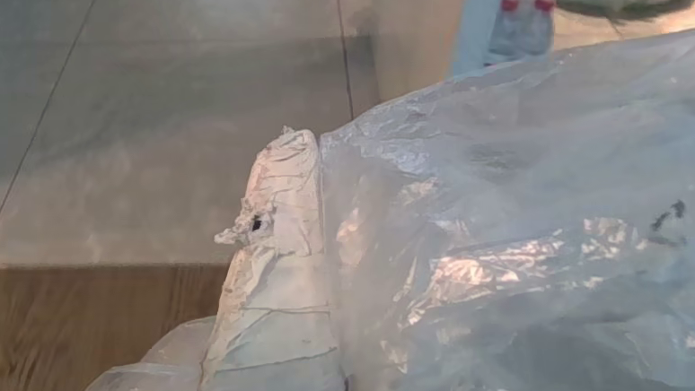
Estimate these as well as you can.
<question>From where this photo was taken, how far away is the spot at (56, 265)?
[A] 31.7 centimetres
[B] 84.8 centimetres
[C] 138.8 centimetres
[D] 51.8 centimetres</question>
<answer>[B]</answer>
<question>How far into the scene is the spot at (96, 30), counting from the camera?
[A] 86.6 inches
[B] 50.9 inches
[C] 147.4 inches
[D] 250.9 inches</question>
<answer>[B]</answer>
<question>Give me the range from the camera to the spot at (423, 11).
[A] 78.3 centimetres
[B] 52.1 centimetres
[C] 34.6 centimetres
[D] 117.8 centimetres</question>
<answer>[A]</answer>
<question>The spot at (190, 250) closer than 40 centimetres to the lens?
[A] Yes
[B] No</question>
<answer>[B]</answer>
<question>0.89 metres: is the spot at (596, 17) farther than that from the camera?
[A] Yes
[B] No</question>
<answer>[A]</answer>
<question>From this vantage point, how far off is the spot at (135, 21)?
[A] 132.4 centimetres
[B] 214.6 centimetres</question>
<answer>[A]</answer>
